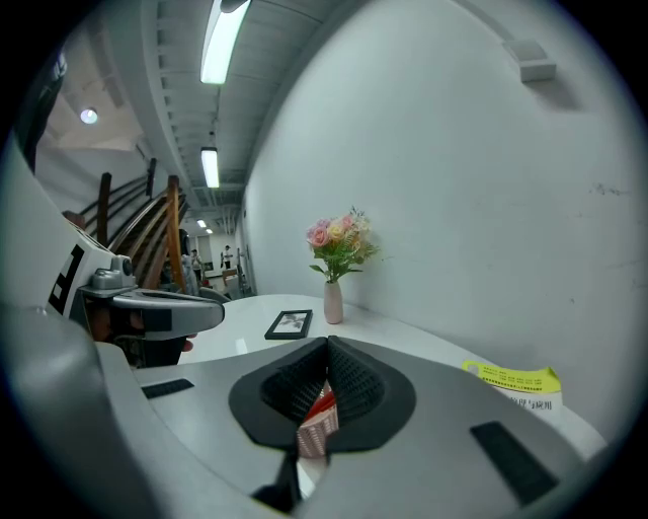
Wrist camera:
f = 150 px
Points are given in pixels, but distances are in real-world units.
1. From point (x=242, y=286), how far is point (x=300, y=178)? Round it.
About 403cm.
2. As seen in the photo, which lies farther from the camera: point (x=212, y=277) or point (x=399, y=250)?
Point (x=212, y=277).
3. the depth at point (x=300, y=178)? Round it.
About 81cm.
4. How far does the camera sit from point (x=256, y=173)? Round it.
About 178cm.
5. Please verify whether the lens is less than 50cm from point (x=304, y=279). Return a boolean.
False
